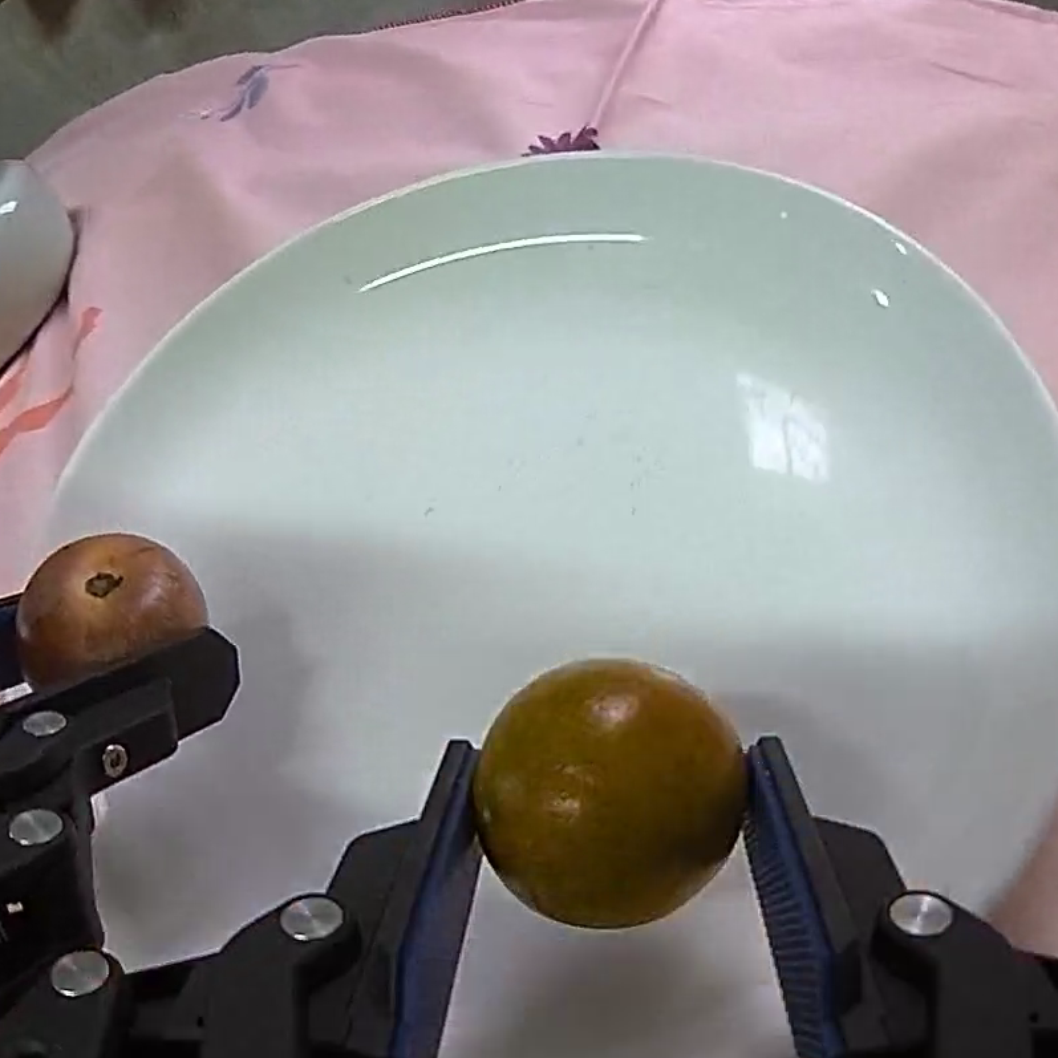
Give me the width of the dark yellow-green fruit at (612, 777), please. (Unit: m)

approximately 0.036 m

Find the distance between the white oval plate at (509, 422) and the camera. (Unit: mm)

approximately 211 mm

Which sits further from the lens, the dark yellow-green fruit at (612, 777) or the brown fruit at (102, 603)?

the brown fruit

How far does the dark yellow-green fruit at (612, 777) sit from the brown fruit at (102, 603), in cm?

approximately 10.3 cm

